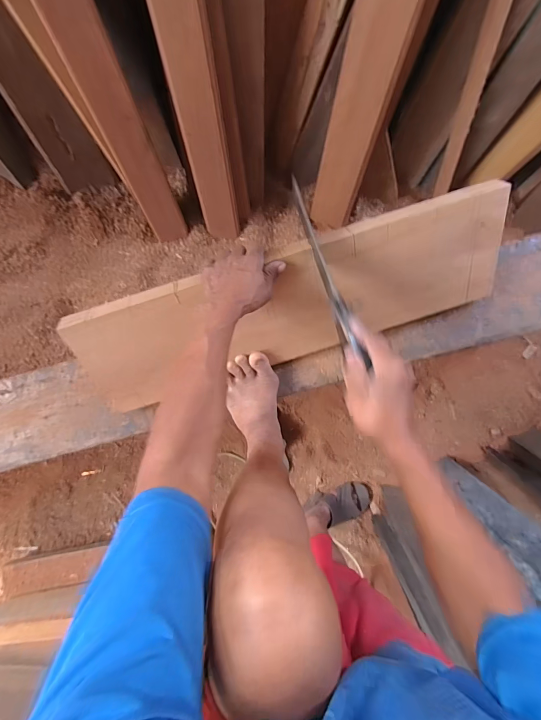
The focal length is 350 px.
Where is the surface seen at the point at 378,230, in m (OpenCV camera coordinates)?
(0.163, -0.196, 0.536)

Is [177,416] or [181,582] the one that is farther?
[177,416]

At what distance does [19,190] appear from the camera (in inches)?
32.86

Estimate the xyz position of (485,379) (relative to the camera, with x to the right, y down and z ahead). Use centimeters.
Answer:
(75.3, 6.9, 123.6)

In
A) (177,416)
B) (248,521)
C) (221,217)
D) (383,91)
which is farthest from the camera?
(221,217)

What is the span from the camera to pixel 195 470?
0.355 m

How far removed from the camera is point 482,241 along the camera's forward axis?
0.573m

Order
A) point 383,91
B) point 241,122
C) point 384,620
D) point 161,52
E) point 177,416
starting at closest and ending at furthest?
point 177,416, point 384,620, point 161,52, point 383,91, point 241,122

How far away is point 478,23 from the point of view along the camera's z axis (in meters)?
0.647

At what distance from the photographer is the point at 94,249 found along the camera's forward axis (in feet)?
3.026

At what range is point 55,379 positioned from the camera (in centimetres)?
68.5

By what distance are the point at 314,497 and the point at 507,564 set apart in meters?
0.920

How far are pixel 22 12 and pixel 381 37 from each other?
56.8 centimetres

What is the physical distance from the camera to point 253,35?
2.087 ft

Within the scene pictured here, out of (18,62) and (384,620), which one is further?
(18,62)

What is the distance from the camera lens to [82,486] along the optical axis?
130.0 centimetres

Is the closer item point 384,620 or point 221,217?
point 384,620

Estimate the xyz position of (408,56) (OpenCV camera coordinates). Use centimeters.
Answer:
(24.4, -53.7, 62.5)

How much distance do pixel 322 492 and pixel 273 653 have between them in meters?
1.043

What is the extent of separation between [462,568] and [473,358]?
1.050 metres

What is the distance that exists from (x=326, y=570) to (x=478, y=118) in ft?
3.332

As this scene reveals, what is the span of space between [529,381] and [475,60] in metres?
0.977

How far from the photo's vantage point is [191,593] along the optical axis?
0.836 ft
